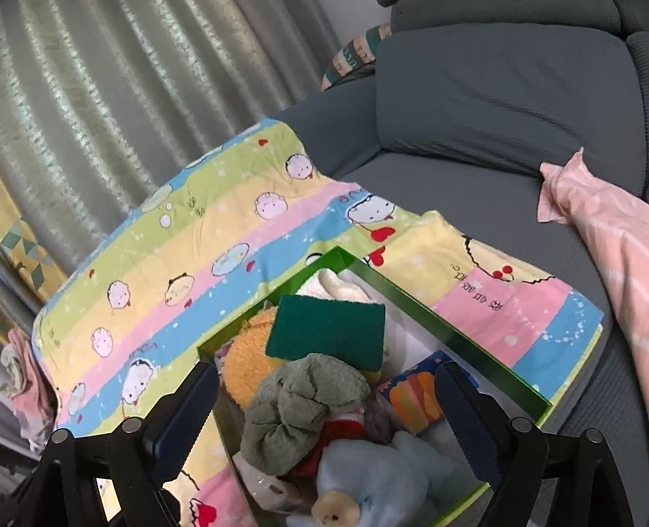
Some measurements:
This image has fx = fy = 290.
> Estimate the distance from the camera to the point at (354, 410).
7.2 in.
> The point at (332, 511) or the point at (258, 207): which one is nearer the camera?
The point at (332, 511).
> At what distance from the camera does the point at (284, 367) appear?
8.0 in.
